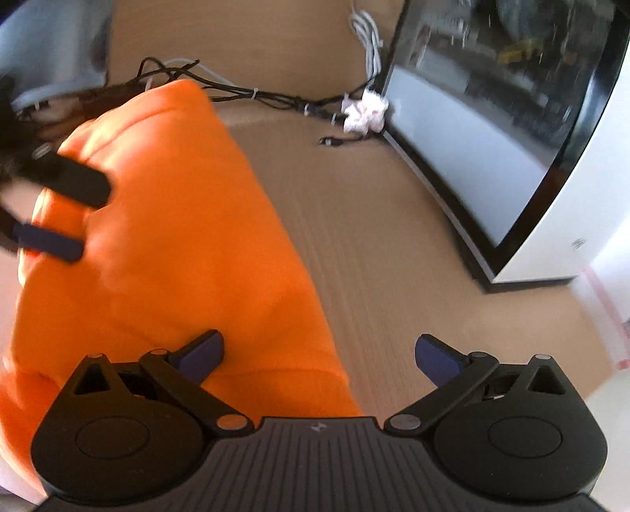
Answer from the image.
the depth at point x=451, y=265 (centimetres)? Number only.
21.8

the depth at point x=337, y=42 (centimetres)? Number only.
37.5

the depth at point x=317, y=457 (centimetres)? Number only.
4.7

the depth at point x=217, y=360 (centimetres)? Number only.
11.5

the depth at point x=318, y=91 (centimetres)? Number only.
43.6

the depth at point x=388, y=112 (centimetres)? Number only.
37.6

